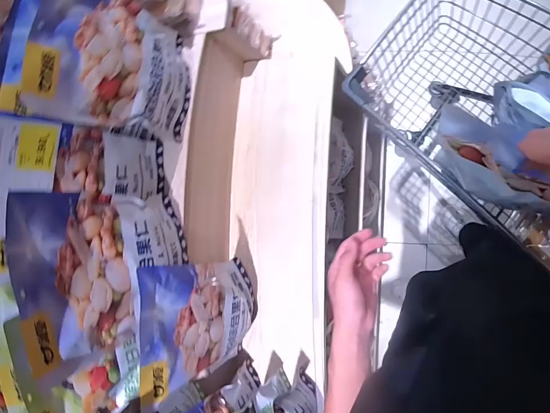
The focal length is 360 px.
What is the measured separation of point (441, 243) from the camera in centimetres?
120.1

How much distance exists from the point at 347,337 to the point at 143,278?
0.268m

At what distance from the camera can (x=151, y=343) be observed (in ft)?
1.407

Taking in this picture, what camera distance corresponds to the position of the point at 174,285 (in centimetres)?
46.9

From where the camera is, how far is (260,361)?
0.682 meters

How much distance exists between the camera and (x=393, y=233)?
126.5 cm

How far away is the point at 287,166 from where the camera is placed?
0.670 metres

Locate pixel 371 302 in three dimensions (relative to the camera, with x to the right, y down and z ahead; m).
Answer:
(0.130, 0.134, 0.473)

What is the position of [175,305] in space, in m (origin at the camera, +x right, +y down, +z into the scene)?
(-0.144, 0.132, 0.473)

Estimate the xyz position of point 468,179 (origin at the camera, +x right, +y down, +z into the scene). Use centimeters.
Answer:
(26.7, -3.9, 44.6)

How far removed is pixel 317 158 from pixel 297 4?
496 mm

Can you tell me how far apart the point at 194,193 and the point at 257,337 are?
30.7 cm

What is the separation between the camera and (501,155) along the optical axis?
0.980 feet

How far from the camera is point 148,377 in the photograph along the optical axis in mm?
423

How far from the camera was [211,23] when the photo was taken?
568mm
